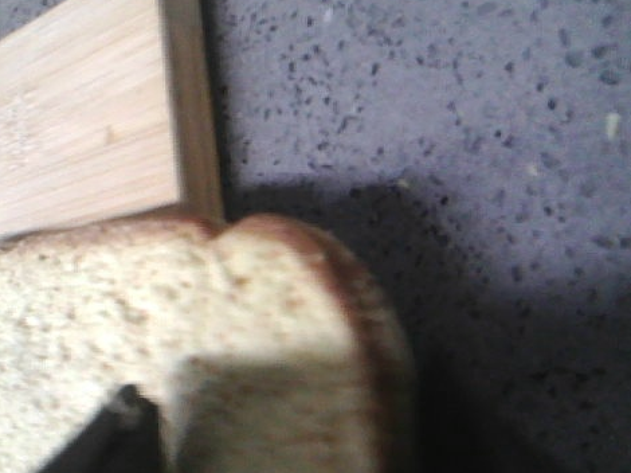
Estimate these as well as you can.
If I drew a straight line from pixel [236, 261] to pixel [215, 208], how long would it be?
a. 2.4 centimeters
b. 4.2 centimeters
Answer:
b. 4.2 centimeters
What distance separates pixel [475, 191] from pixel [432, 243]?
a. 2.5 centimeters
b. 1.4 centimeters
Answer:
b. 1.4 centimeters
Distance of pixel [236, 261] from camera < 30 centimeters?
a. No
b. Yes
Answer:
b. Yes
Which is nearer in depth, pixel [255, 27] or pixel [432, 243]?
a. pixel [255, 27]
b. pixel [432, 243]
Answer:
b. pixel [432, 243]
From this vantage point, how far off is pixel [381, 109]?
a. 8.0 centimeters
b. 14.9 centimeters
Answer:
b. 14.9 centimeters
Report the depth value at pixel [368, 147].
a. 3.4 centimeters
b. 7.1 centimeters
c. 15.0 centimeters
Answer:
c. 15.0 centimeters
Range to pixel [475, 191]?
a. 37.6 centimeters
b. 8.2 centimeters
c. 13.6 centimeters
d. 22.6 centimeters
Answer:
c. 13.6 centimeters
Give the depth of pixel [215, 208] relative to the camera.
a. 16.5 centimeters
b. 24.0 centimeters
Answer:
a. 16.5 centimeters
